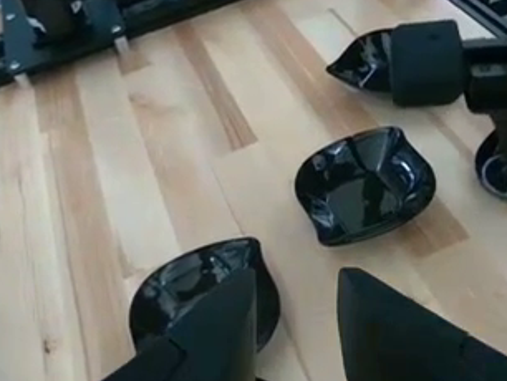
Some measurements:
the glossy black mini plate at column 366, row 179 width across	8.8 centimetres.
